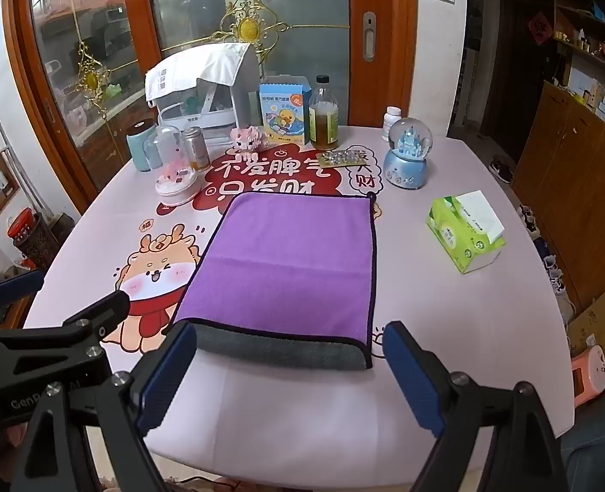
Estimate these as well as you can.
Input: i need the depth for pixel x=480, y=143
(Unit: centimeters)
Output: 234.6cm
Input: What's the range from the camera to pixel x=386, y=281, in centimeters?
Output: 39.8cm
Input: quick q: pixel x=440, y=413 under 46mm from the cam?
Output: No
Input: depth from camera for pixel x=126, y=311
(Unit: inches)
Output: 5.0in
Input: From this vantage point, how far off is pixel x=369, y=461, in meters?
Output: 0.228m
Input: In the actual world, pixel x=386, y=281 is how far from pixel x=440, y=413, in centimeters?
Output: 34.2cm
